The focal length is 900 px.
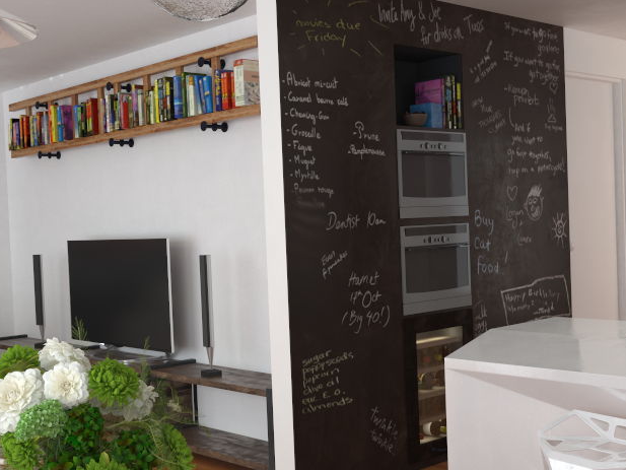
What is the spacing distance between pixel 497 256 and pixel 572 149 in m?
1.23

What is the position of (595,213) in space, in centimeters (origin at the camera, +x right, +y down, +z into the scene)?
(193, -14, 627)

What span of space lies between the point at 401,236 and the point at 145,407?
336cm

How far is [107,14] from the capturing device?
486 cm

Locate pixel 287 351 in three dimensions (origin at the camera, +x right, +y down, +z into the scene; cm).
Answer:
(-12, 54, 417)

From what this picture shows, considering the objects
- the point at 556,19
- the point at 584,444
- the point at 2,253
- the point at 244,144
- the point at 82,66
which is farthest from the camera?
the point at 2,253

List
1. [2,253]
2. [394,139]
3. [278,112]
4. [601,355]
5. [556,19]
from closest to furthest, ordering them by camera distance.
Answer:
[601,355], [278,112], [394,139], [556,19], [2,253]

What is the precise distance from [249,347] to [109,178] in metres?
1.80

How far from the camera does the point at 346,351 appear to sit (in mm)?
4405

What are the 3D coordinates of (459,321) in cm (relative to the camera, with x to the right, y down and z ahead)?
(80, 48, 501)

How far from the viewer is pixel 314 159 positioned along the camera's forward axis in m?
4.27

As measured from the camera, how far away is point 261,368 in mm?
5137

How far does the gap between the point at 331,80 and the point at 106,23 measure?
1525 mm

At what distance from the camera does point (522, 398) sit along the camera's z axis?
9.36ft

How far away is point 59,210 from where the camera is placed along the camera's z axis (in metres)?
6.75

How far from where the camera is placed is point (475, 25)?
5179 mm

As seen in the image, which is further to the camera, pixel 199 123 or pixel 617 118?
pixel 617 118

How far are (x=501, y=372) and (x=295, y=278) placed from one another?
1.50 meters

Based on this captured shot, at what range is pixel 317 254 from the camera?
14.0 ft

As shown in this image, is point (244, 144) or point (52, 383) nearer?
point (52, 383)

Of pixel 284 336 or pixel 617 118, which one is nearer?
pixel 284 336

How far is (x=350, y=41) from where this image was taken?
446 centimetres

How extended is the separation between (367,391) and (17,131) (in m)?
3.77
